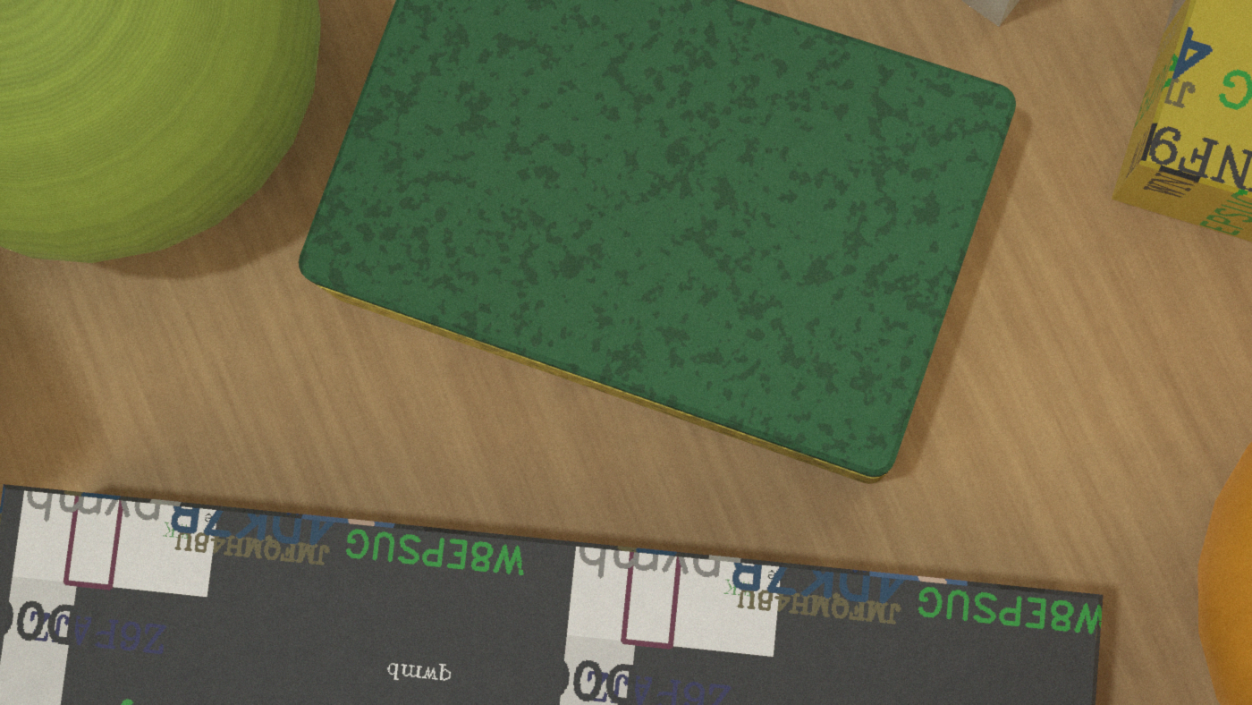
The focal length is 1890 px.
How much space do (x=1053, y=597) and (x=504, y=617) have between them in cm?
9.0

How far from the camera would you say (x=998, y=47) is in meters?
0.358

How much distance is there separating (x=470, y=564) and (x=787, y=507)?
2.61 inches

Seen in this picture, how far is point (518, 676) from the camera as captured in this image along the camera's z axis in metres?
0.313

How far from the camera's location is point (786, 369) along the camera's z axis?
32.8 centimetres

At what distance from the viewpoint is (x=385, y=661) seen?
1.033 ft

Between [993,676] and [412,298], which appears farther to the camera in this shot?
[412,298]

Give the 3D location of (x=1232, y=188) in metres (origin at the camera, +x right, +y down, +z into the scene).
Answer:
(0.103, -0.028, 0.321)

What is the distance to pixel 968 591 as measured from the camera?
308 millimetres

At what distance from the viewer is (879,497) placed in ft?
1.147

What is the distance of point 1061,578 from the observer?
34.5 cm

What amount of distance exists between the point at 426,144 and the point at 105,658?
10.5 centimetres

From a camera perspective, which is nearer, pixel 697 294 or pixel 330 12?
pixel 697 294

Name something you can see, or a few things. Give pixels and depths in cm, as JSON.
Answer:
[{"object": "sponge", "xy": [668, 208], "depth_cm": 33.3}]

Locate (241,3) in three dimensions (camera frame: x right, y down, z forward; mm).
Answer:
(-63, -57, 309)

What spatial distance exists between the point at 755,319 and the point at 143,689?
12.2cm

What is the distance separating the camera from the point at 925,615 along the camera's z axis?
1.012 feet
